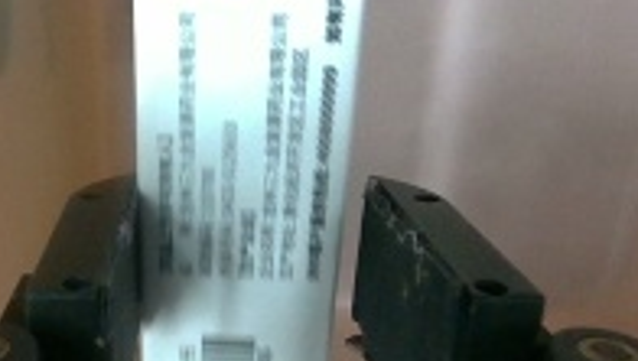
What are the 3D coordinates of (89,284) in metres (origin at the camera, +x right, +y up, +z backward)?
(-0.024, -0.011, -0.072)

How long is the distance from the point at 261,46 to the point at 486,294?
1.56 inches

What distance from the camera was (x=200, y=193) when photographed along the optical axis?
3.74 inches

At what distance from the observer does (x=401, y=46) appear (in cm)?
18.6

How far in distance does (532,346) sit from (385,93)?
11.9 cm

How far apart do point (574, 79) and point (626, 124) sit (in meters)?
0.018

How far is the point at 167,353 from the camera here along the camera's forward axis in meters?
0.107

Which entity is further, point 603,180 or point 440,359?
point 603,180

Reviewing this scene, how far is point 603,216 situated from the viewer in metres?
0.206

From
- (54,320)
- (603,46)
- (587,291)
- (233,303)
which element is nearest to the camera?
(54,320)

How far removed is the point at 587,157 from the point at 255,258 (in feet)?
0.416

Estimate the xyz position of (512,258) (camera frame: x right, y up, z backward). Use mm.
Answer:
(52, -22, -211)

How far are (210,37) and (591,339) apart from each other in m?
0.054

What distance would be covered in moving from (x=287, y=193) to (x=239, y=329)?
2.4 centimetres

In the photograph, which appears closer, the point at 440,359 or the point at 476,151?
the point at 440,359

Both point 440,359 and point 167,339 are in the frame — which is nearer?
point 440,359

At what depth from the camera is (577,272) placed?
213mm

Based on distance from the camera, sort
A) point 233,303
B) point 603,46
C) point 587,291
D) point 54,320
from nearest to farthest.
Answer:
point 54,320 → point 233,303 → point 603,46 → point 587,291

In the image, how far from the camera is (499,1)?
0.183 metres

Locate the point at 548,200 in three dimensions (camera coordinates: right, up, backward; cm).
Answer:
(6.0, -0.6, -20.4)

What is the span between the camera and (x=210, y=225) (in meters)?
0.097

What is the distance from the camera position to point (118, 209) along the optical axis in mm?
89

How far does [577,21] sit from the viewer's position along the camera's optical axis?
0.609 feet
